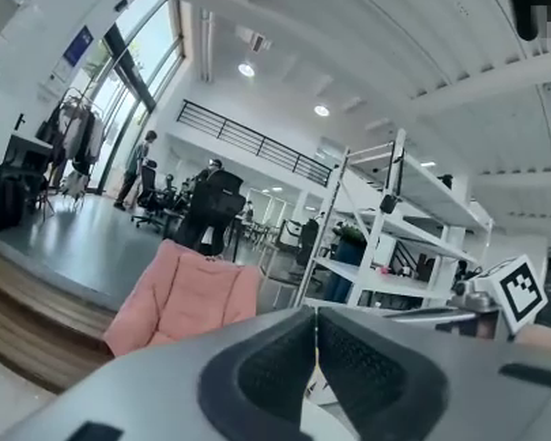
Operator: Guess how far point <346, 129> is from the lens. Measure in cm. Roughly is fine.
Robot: 690 centimeters or so.
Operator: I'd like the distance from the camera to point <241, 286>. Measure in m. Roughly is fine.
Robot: Depth: 1.25 meters.
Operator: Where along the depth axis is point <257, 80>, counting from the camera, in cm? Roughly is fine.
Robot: Somewhere near 641 centimeters.
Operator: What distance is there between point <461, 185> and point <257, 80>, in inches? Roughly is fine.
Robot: About 278 inches apart.
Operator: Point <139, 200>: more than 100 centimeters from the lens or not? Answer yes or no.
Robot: Yes
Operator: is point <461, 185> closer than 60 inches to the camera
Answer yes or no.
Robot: No
